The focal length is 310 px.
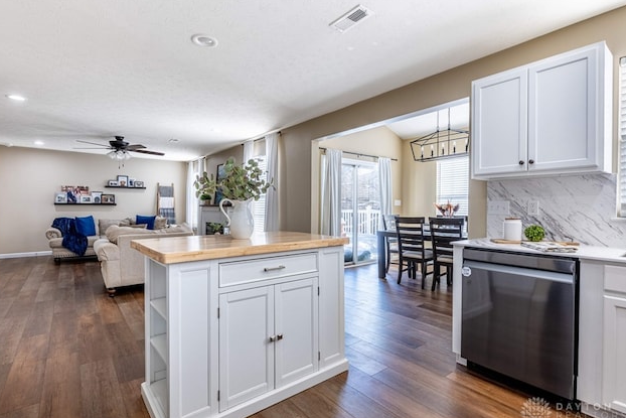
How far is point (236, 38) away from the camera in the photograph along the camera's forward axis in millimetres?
2432

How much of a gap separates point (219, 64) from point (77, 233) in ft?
18.9

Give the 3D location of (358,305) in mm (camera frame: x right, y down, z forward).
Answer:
(548, 1159, 3742)

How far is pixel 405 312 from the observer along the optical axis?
3.49m

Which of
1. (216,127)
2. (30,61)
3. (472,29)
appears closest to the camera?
(472,29)

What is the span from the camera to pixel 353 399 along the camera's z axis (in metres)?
1.95

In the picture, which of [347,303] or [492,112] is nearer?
[492,112]

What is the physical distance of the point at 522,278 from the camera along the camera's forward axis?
1994mm

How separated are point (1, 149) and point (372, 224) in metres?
8.33

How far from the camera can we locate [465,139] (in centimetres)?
589

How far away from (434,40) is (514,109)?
81 cm

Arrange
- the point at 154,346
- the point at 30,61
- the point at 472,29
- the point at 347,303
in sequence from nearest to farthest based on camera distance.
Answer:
the point at 154,346 < the point at 472,29 < the point at 30,61 < the point at 347,303

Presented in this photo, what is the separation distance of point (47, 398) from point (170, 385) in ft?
3.48

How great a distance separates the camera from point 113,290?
13.7 ft

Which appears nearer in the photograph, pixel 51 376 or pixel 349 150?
pixel 51 376

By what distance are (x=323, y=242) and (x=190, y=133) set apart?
441 centimetres

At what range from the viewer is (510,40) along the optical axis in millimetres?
2484

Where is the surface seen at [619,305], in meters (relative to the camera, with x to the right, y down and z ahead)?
(1.64, 0.52, 1.68)

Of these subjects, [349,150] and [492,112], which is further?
[349,150]

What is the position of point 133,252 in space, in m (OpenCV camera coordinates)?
(-2.48, 0.60, 4.28)

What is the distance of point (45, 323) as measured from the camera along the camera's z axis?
124 inches

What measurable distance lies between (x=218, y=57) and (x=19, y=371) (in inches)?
113

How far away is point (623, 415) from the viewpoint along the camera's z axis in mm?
1693
